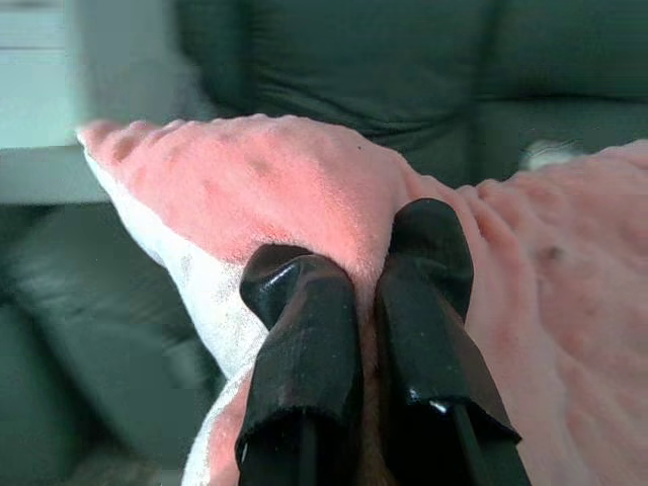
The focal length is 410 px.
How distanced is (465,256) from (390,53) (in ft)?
2.816

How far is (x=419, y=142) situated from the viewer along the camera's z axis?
0.926 meters

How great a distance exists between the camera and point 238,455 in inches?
2.32

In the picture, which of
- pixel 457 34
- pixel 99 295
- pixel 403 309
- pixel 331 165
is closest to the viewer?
pixel 403 309

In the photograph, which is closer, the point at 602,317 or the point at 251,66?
the point at 602,317

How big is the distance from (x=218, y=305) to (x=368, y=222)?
2.14 inches

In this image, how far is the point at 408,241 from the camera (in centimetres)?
9.7

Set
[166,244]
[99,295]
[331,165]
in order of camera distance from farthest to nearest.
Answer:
[99,295] → [166,244] → [331,165]

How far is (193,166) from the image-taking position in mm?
136

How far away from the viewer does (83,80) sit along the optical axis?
1.224 feet

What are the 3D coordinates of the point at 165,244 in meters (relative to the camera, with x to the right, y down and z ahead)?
(-0.055, 0.001, 0.138)

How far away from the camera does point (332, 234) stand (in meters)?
0.094

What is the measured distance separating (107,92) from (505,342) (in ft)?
1.540

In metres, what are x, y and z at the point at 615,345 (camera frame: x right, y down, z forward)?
(0.081, 0.030, 0.117)

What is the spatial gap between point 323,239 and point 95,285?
41.7cm

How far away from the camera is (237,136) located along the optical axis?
0.132m

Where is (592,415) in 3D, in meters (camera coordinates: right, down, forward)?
(0.065, 0.043, 0.101)

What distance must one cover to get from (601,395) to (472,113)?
0.969 metres

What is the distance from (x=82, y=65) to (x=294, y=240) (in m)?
0.379

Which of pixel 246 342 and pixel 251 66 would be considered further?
pixel 251 66

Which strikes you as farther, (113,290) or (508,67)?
(508,67)

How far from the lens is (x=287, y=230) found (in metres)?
0.103

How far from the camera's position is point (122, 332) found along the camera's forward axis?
44.9 centimetres
